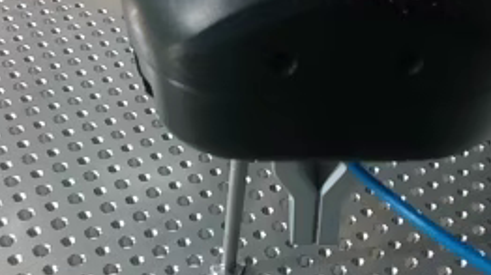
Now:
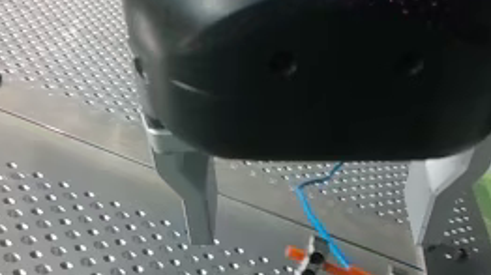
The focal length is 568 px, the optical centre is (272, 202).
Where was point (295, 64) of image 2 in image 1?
on the gripper
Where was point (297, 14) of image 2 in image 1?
on the gripper
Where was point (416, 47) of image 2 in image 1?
on the gripper
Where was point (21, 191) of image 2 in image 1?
[64, 20]
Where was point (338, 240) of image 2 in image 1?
hidden
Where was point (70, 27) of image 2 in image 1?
out of view
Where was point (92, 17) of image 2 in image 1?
out of view
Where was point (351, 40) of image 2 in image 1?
on the gripper
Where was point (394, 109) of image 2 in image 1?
on the gripper
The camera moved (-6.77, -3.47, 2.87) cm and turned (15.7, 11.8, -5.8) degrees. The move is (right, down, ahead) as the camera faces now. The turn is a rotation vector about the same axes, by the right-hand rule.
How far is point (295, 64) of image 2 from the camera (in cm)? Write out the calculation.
Match in image 1: it moves with the camera, so can't triangulate
Estimated depth ≈ 7.9 cm
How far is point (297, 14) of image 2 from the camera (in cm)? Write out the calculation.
Match in image 1: it moves with the camera, so can't triangulate
Estimated depth ≈ 7.4 cm
